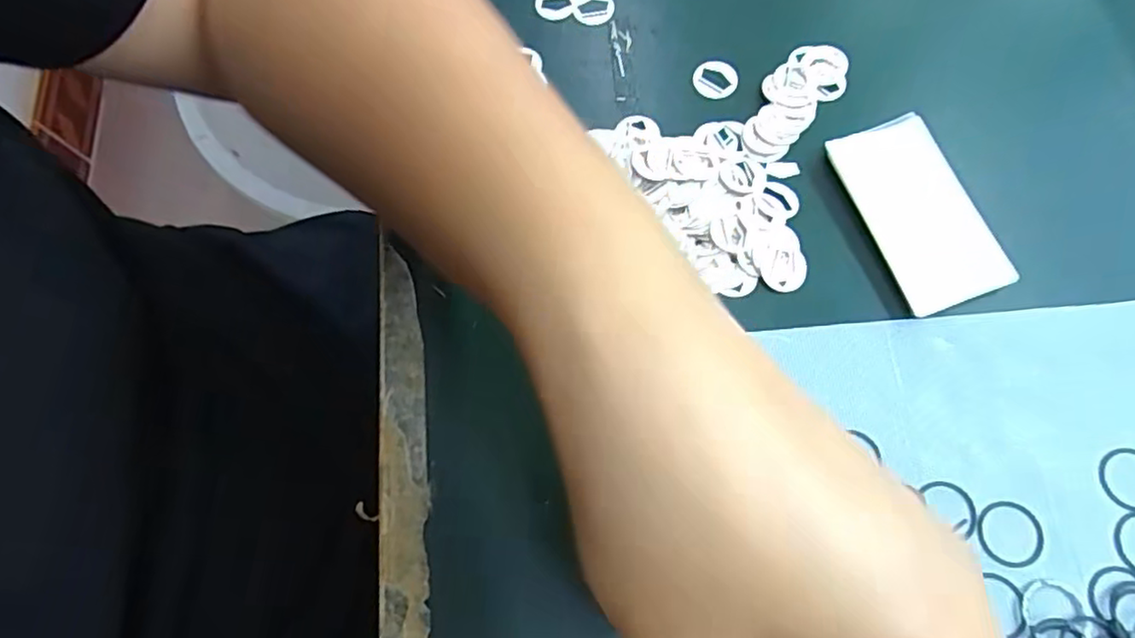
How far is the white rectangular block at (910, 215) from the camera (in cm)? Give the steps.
Edge pixels: (875, 126), (971, 300)
True size ≈ 7.6 cm
Apparent size = sqrt((971 - 875)^2 + (300 - 126)^2) = 199 px
Focal length ≈ 660 px
Distance = focal length * true size / apparent size = 660 * 7.6 / 199 = 25.2 cm
